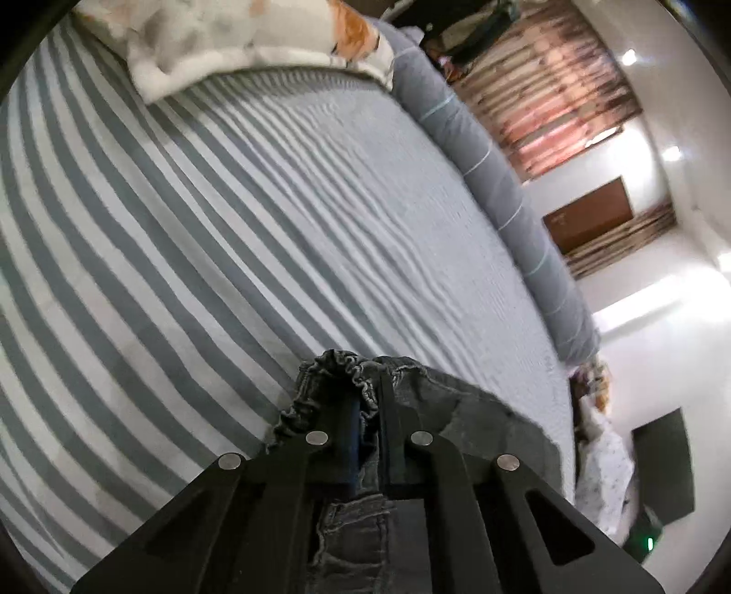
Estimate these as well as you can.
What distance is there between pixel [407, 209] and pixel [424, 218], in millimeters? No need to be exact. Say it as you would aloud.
Forty-two millimetres

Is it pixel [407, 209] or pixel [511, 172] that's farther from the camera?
Pixel [511, 172]

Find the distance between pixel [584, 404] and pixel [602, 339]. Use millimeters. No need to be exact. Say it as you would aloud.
One thousand two hundred seven millimetres

